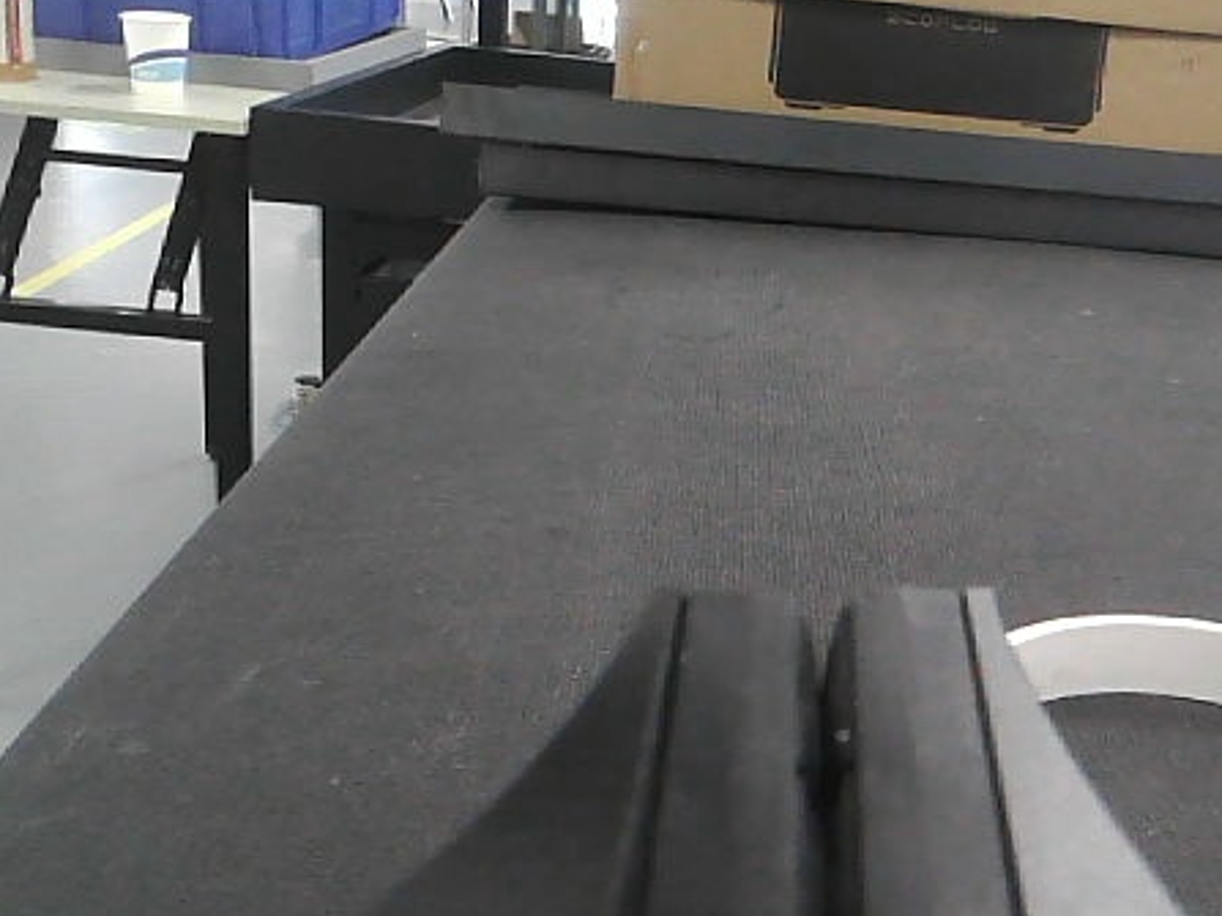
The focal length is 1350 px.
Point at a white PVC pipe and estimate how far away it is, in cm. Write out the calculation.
Position in the image: (1160, 657)
Opposite edges: (1151, 694), (1154, 615)
Apparent span = √((1154 − 1151)² + (694 − 615)²) = 79 px
True span ≈ 2.6 cm
Depth = focal length × true span ÷ apparent span = 1350 × 2.6 ÷ 79 = 44.4 cm
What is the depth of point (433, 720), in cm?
38.7
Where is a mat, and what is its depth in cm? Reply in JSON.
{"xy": [1051, 411], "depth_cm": 66.0}
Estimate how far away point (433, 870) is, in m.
0.07
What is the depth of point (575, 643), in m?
0.43
